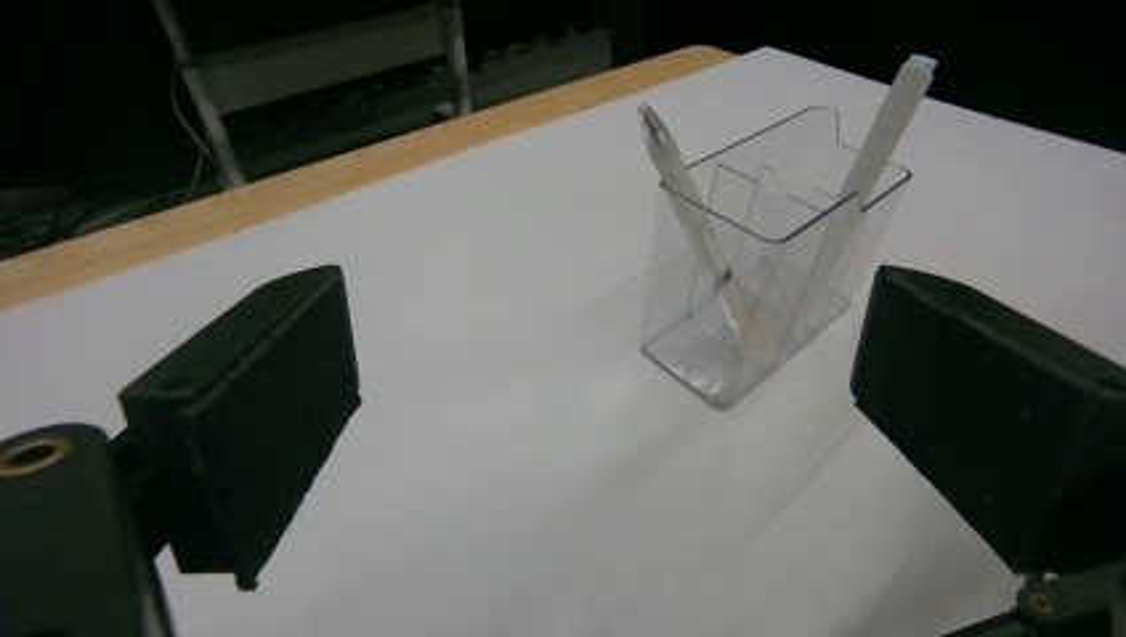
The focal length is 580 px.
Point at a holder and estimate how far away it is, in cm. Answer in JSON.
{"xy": [768, 181], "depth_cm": 29.9}
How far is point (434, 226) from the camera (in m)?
0.405
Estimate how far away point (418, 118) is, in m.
2.104
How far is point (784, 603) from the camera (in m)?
0.219
